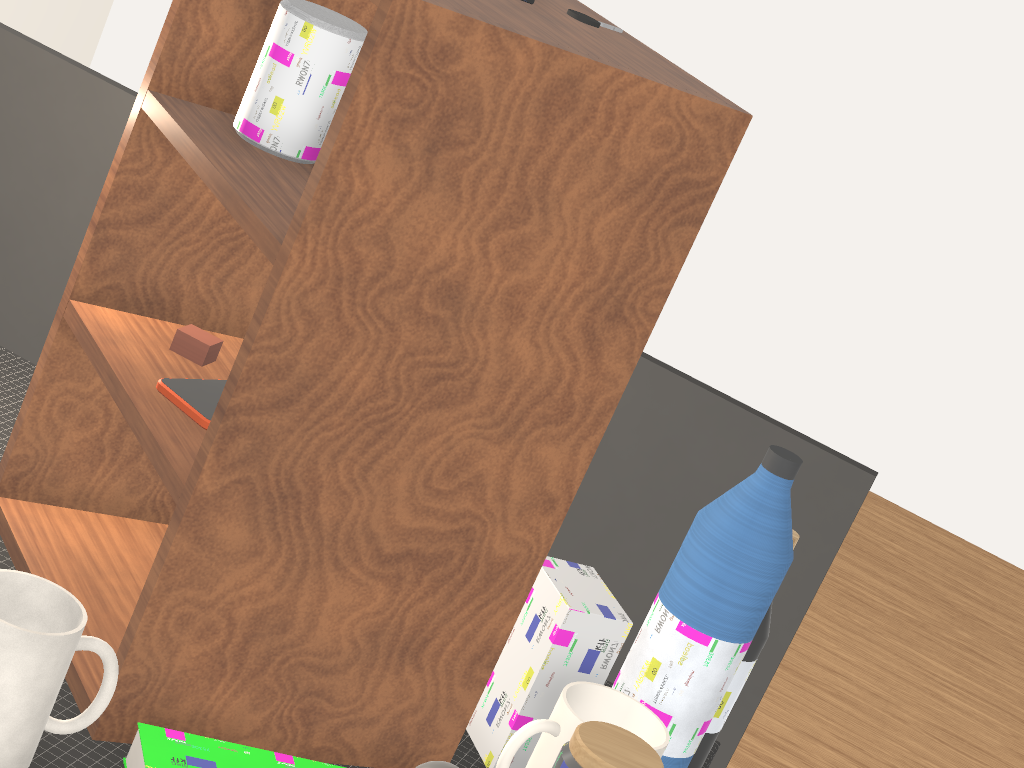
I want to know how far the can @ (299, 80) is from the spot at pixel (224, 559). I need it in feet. 1.2
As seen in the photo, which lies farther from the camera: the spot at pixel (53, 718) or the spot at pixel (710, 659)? spot at pixel (710, 659)
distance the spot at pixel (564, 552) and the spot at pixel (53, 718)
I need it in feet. 2.6
